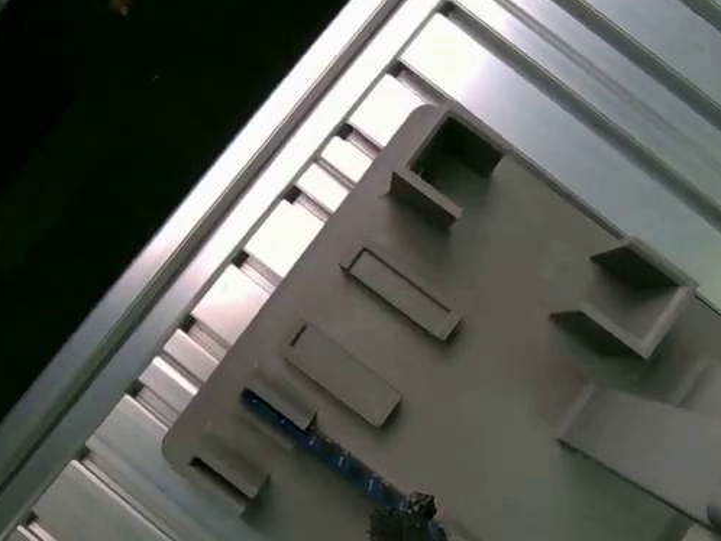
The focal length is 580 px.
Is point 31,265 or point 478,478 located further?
point 31,265

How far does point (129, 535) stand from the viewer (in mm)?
263

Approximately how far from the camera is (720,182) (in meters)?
0.276

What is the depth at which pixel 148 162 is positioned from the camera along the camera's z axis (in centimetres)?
107.8

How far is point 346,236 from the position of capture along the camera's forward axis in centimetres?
26.9

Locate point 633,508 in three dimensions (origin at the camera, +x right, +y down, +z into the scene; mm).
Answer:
(125, 109, 257)

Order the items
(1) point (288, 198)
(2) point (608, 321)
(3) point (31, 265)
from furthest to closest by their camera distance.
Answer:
(3) point (31, 265), (1) point (288, 198), (2) point (608, 321)

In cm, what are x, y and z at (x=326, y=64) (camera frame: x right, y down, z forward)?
(-1.6, -10.0, 28.1)

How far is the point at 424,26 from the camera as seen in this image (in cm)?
28.4

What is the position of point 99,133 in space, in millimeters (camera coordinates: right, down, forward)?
(-493, -258, 1089)

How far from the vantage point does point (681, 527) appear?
10.12 inches

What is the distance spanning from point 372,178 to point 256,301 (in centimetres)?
8.0

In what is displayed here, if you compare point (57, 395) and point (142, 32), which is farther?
point (142, 32)

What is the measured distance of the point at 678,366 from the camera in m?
0.262

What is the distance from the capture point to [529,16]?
285 millimetres

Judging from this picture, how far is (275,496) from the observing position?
25.9cm

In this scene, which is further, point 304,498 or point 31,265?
point 31,265

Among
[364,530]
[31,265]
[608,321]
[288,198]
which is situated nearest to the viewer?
[608,321]

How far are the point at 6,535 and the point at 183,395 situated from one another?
0.107 meters

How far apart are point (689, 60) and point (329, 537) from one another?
11.26 inches

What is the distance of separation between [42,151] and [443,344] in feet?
3.526

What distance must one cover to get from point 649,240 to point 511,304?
0.247 feet

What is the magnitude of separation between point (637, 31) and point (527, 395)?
0.186 meters
